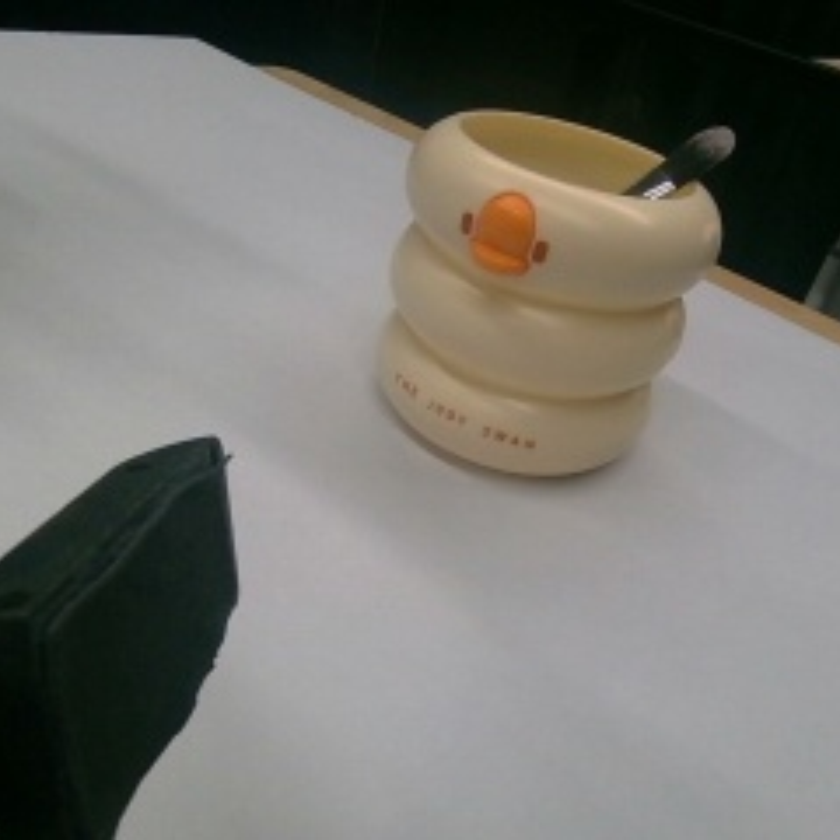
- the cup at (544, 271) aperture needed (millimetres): 94
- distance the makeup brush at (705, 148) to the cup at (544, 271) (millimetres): 78
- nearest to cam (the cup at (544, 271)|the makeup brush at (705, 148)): cup
